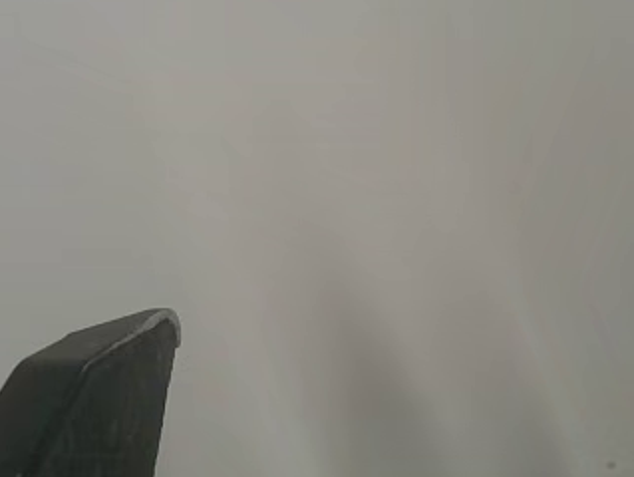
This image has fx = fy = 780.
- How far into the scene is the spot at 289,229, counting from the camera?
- About 17.5 centimeters from the camera.
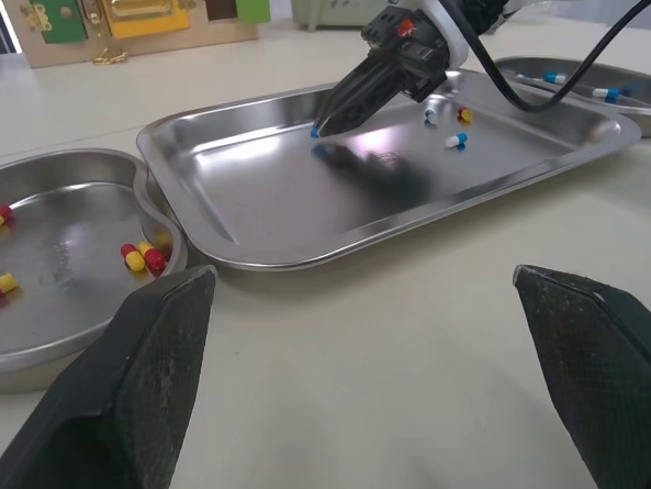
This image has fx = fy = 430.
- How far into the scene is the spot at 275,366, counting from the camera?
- About 16.1 centimeters from the camera.
